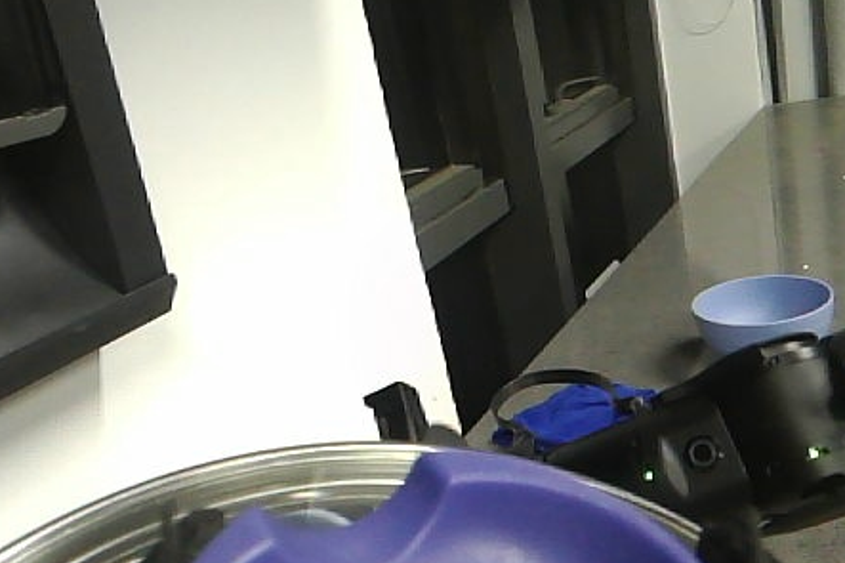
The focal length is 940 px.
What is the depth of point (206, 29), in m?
0.68
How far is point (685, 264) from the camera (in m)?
1.43
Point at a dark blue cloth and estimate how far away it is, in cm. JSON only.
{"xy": [578, 411], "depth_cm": 94.6}
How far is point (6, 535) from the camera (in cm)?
53.4
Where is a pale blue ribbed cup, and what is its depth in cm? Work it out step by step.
Location: (744, 312)
Edges: (697, 322), (834, 297)
Apparent size = √((834 - 697)² + (322 - 297)²) = 139 px
Actual size ≈ 14.5 cm
Distance from the camera = focal length × actual size / apparent size = 940 × 14.5 / 139 = 98.1 cm
